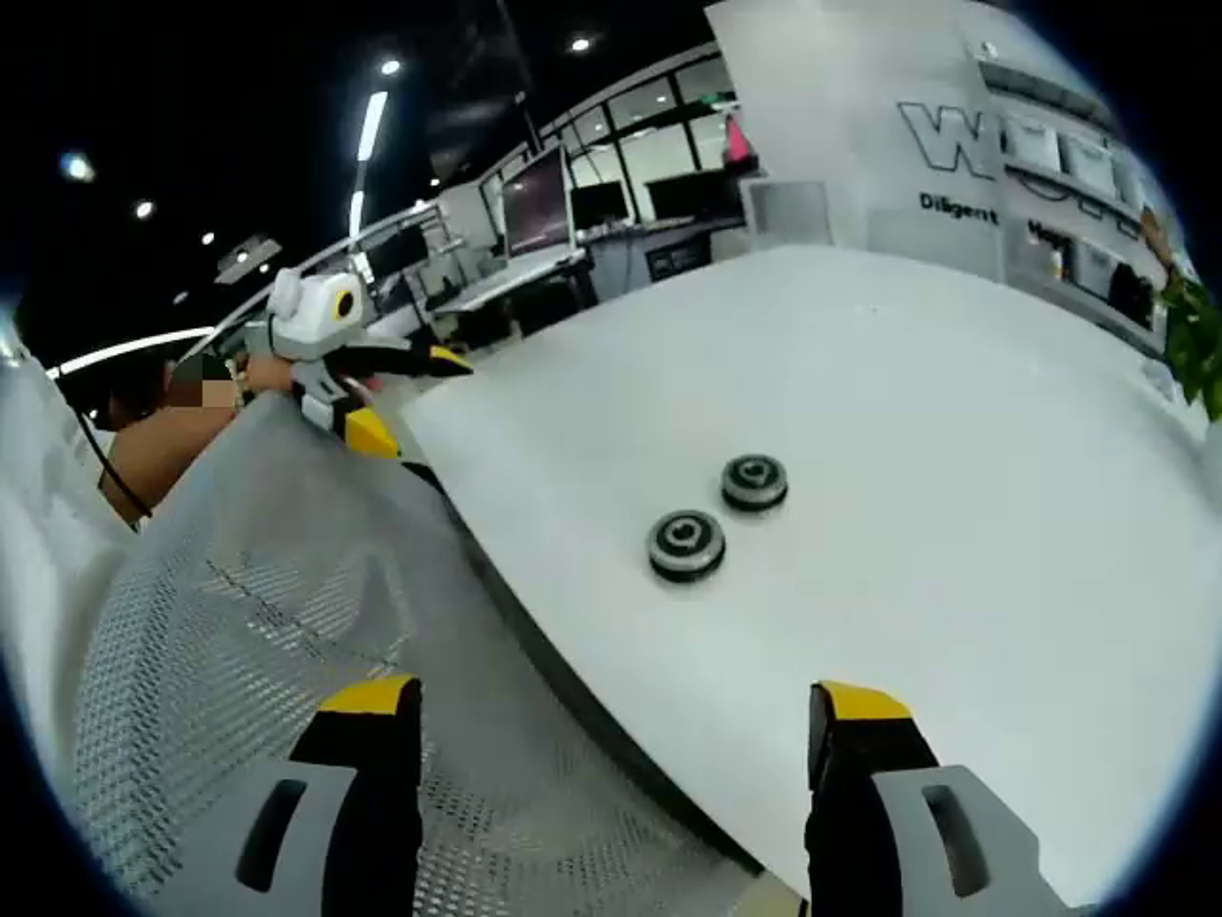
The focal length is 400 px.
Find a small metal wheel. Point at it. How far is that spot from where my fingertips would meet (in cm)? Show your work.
Where the fingertips would meet: pixel (627, 673), depth ≈ 12.5 cm
Small metal wheel: pixel (684, 539), depth ≈ 21.9 cm
Ahead = object depth - fingertip depth = 21.9 - 12.5 = 9.4 cm
Right of the fingertips ≈ 3.4 cm
Down from the fingertips ≈ -3.4 cm
Straight-line distance = √(ahead² + right² + down²) = √(9.4² + 3.4² + (-3.4)²) = 10.6 cm
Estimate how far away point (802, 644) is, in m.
0.166
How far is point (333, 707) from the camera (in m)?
0.069
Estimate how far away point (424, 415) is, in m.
0.575
